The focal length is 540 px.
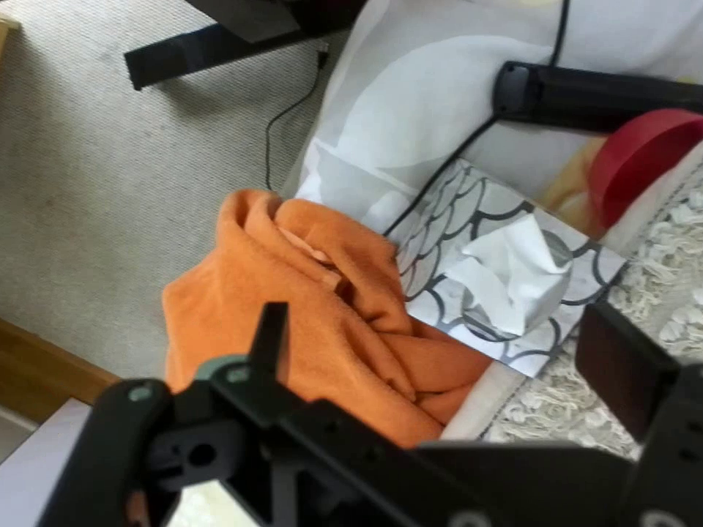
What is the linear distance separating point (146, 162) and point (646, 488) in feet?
4.13

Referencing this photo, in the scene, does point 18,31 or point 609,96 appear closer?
point 609,96

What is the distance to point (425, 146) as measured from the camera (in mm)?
482

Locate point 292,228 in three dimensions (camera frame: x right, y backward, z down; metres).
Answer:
(-0.058, -0.523, -0.035)

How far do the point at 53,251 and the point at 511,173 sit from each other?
116.6 cm

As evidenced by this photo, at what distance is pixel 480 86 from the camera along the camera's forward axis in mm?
477

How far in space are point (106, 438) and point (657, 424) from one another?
95 millimetres

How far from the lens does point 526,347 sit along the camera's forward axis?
15.93 inches

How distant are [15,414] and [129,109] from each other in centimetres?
84.0

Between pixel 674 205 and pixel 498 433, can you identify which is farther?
pixel 498 433

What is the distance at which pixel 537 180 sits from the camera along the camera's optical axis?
0.50 metres

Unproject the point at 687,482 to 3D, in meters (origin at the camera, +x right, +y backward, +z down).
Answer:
(0.048, -0.078, 0.031)

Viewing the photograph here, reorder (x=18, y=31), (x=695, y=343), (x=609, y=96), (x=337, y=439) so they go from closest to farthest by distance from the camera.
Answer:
(x=337, y=439)
(x=695, y=343)
(x=609, y=96)
(x=18, y=31)

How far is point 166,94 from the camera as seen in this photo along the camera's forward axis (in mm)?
1150

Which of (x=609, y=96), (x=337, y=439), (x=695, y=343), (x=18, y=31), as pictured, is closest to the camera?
(x=337, y=439)

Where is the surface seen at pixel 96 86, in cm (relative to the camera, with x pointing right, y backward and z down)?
(-55.8, -115.6, -38.7)

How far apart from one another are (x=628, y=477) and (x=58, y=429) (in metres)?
1.48

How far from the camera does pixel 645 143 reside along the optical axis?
0.42 meters

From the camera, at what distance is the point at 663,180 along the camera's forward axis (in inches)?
16.56

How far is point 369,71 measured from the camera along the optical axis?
0.49 meters

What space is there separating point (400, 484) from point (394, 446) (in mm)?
12

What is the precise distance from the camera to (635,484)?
0.08 meters

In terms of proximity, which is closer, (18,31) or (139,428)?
(139,428)
